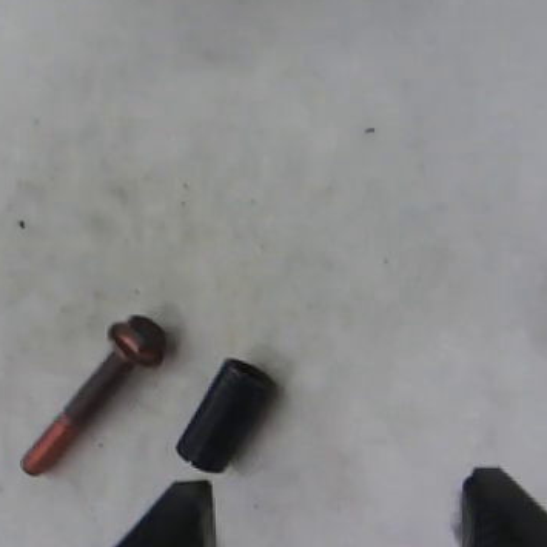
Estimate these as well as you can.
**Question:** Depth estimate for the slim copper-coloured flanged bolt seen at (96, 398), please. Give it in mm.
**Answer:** 246 millimeters

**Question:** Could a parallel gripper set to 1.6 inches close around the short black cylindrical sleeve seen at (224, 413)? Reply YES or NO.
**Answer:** YES

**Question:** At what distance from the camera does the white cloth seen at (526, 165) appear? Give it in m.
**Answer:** 0.204 meters

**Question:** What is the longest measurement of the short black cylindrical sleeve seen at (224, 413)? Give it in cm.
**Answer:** 3.4 centimeters

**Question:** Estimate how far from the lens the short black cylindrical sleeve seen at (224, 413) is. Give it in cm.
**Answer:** 21.8 centimeters

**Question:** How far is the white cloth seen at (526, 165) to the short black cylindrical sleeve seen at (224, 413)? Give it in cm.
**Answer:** 10.9 centimeters

